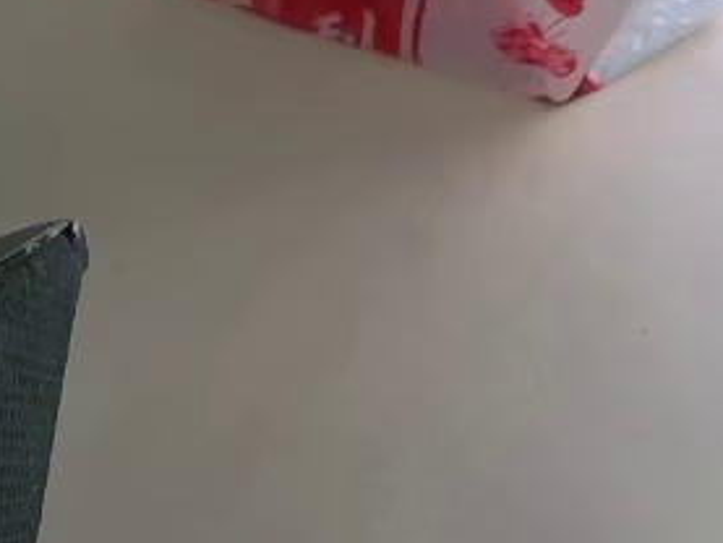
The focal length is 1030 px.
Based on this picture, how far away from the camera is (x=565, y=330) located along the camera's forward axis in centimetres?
21.9

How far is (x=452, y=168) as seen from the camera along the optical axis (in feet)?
0.822

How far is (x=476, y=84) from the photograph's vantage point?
27.3 cm

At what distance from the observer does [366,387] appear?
203mm

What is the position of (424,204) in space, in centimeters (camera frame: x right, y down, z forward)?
(1.5, -1.6, 24.1)

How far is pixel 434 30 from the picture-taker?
0.875 ft

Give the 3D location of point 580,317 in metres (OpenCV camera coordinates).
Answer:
(0.046, 0.009, 0.221)

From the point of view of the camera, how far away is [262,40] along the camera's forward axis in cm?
27.1

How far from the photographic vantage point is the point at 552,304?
224mm

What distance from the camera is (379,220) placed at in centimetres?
23.6

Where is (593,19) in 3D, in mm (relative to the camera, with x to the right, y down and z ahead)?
(59, -64, 259)

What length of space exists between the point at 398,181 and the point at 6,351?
0.555ft

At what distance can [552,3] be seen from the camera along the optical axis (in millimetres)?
255
